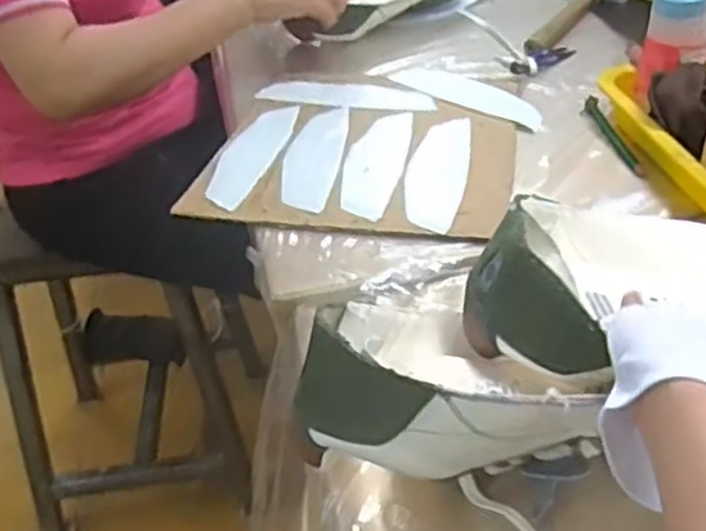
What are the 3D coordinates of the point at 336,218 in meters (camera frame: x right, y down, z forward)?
(-0.012, -0.037, 0.656)

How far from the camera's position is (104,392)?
4.987ft

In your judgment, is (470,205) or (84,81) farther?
(84,81)

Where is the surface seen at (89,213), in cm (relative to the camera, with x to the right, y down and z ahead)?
(-31.7, -6.3, 102.5)

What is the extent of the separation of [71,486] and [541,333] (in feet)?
3.233

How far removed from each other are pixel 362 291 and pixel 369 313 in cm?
6.4

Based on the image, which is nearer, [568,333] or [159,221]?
[568,333]

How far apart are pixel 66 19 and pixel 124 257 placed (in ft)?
1.224

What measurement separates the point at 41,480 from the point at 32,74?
694 millimetres

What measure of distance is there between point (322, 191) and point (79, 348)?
87.5 centimetres

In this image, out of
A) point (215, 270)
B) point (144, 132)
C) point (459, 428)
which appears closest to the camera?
point (459, 428)

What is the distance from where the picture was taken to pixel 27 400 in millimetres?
1189

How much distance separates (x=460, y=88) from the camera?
32.00 inches

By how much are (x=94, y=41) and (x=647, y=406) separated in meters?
0.622

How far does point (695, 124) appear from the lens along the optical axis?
63.6 cm

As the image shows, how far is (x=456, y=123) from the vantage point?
0.762m

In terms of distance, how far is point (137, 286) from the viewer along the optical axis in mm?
1739

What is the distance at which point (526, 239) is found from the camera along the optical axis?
1.619ft

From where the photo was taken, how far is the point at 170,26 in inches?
31.97

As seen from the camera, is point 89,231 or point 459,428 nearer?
point 459,428

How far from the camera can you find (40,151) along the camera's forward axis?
956 millimetres

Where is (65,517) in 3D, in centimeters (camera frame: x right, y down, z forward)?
(-43.2, 37.8, 129.6)

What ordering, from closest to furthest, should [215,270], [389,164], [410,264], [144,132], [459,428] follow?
1. [459,428]
2. [410,264]
3. [389,164]
4. [144,132]
5. [215,270]
